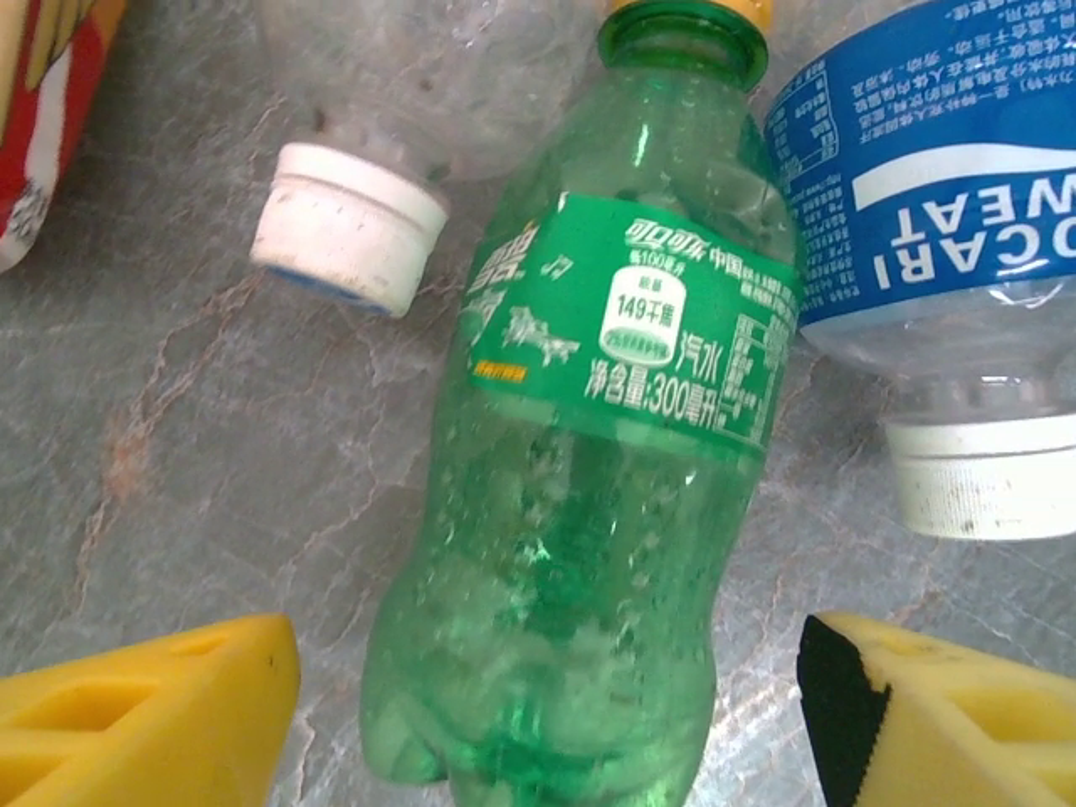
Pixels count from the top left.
Jaw opening for the white cap at pixel (350, 224)?
2.8 cm
how far is it the green plastic bottle at pixel (589, 506) to the white cap at pixel (350, 224)
[A] 1.8 cm
[B] 11.1 cm
[C] 3.3 cm
[D] 6.1 cm
[D]
